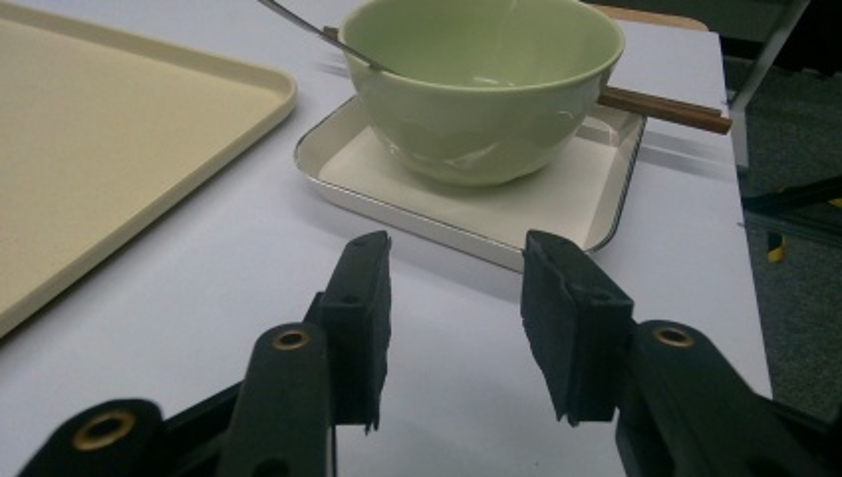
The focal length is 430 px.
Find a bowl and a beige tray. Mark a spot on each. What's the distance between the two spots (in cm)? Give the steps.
Bowl: at (503, 64), depth ≈ 24.2 cm
Beige tray: at (132, 112), depth ≈ 26.1 cm
Gap across the image ≈ 22.3 cm
Depth gap = 26.1 − 24.2 = 1.9 cm
Distance = √(gap across the image² + depth gap²) = √(22.3² + 1.9²) = 22.4 cm
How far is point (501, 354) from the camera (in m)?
0.155
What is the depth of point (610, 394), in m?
0.073
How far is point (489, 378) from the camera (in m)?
0.149
